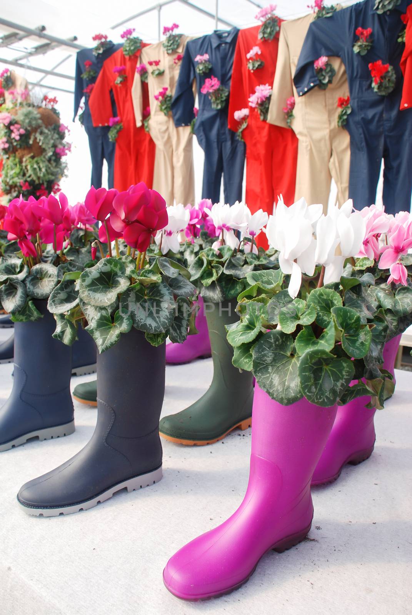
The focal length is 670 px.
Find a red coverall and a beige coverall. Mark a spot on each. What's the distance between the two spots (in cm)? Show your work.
Red coverall: pixel (261, 133), depth ≈ 403.5 cm
Beige coverall: pixel (311, 120), depth ≈ 378.3 cm
Gap across the image ≈ 26.6 cm
Depth gap = 403.5 − 378.3 = 25.2 cm
Distance = √(gap across the image² + depth gap²) = √(26.6² + 25.2²) = 36.6 cm
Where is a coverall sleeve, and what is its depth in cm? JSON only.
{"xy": [281, 83], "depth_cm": 387.0}
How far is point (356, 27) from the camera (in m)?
3.526
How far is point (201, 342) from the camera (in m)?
2.864
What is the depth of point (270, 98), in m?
3.952
